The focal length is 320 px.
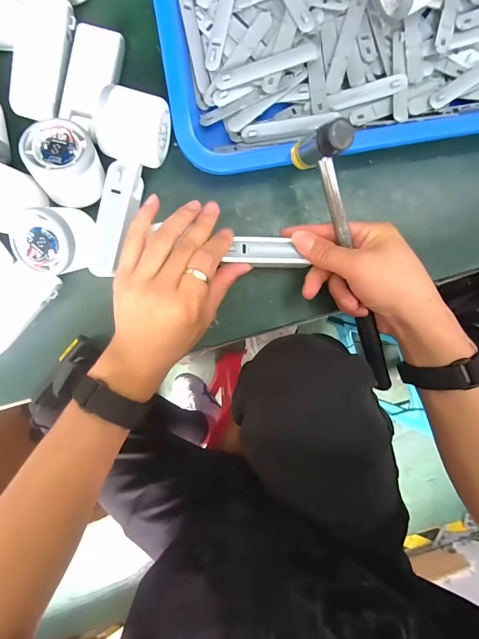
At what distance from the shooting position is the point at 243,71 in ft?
0.990

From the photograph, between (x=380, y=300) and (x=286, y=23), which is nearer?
(x=380, y=300)

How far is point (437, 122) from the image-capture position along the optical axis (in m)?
0.314

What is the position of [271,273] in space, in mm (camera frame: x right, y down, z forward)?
(34, -48, 338)

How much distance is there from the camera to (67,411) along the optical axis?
27.3cm

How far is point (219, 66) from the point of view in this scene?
0.311 metres

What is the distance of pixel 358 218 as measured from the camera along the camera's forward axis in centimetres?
33.9

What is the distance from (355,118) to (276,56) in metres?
0.094

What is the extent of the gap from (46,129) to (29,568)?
35.3 centimetres

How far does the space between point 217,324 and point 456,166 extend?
30.3cm

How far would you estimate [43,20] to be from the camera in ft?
0.967

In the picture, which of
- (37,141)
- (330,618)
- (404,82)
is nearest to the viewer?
(330,618)

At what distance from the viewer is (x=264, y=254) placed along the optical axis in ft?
0.972

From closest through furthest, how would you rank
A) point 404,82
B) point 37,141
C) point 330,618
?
point 330,618 → point 37,141 → point 404,82

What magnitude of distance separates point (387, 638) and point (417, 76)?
1.550 ft

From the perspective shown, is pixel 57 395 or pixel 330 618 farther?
pixel 57 395

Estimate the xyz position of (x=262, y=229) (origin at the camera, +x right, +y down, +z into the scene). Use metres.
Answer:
(0.024, -0.096, 0.344)

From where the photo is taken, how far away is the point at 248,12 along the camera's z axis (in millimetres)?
308

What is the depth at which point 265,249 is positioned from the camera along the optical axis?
0.969 ft

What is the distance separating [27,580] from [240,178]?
391mm

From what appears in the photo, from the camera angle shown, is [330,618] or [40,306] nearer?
[330,618]

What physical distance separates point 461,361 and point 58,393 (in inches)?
13.41

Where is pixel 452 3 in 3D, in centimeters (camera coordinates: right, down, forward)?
(20.5, -30.3, 31.0)
